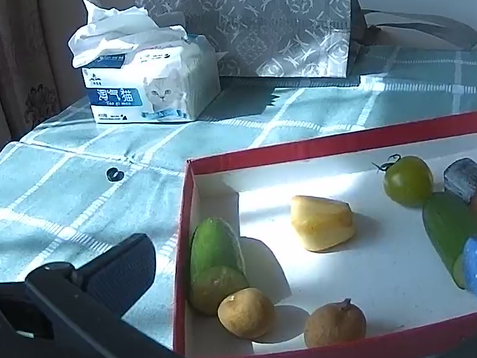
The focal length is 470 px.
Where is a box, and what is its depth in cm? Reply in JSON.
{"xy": [325, 143], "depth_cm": 36.2}
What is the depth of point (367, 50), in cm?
65.1
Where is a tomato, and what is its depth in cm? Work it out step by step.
Pixel: (408, 180)
Edge pixels: (405, 156), (410, 207)
Apparent size = √((410 − 405)² + (207 − 156)²) = 51 px
Real size ≈ 3.6 cm
Depth = focal length × real size / apparent size = 470 × 3.6 / 51 = 33.2 cm
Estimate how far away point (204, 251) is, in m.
0.253
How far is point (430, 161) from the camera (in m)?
0.360
